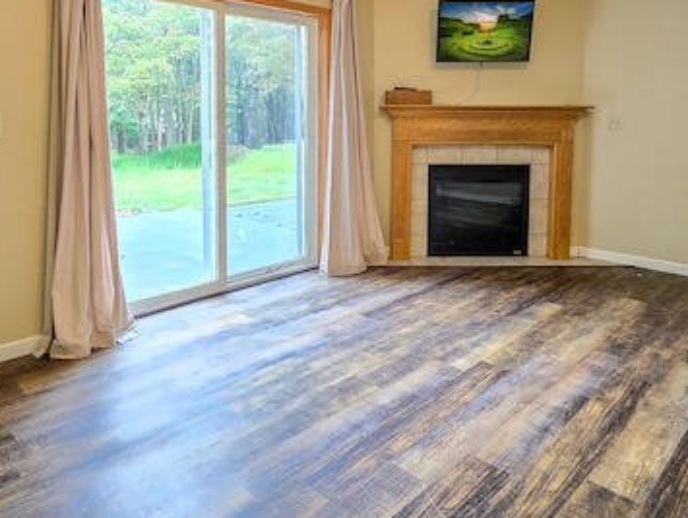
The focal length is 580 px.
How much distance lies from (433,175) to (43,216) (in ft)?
10.5

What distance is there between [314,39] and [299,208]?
1372mm

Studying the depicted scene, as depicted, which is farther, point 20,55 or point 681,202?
point 681,202

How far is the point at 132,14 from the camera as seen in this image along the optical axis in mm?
3500

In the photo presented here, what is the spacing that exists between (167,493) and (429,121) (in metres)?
3.84

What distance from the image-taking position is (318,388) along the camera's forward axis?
109 inches

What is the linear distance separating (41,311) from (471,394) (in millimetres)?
2385

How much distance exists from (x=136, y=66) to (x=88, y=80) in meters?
0.49

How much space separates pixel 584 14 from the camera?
4.92m

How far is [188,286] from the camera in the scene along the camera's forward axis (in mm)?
4104

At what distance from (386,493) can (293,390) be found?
0.86 m

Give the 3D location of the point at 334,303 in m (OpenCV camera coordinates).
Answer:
(-0.06, 0.30, 4.05)

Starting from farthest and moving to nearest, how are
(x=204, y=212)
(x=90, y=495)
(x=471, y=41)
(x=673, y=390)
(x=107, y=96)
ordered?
(x=471, y=41) → (x=204, y=212) → (x=107, y=96) → (x=673, y=390) → (x=90, y=495)

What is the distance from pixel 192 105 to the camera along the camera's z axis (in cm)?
392

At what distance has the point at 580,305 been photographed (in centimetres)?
396

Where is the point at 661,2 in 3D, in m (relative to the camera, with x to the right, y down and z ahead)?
(2.57, -2.07, 4.50)

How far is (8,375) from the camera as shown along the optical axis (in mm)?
2996

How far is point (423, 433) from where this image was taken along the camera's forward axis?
7.79 feet

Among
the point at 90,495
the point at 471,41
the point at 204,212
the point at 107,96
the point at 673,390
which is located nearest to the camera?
the point at 90,495

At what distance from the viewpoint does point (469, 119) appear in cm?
497

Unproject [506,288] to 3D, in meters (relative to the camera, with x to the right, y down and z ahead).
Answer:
(1.24, 0.21, 4.40)

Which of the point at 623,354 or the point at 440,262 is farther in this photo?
the point at 440,262

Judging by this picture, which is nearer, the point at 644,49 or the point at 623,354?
the point at 623,354
